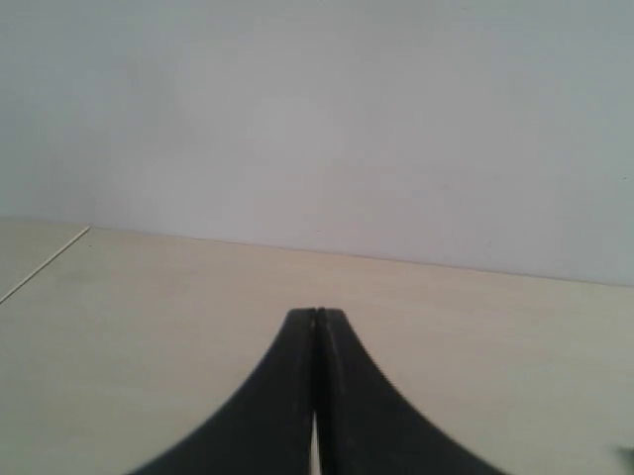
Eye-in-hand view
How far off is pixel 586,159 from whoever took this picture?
roughly 60.8 centimetres
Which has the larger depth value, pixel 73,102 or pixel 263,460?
pixel 73,102
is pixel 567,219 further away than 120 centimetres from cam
no
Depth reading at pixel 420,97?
roughly 58.9 centimetres
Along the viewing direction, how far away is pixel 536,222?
roughly 65.8 centimetres
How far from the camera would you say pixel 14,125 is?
roughly 66.5 centimetres
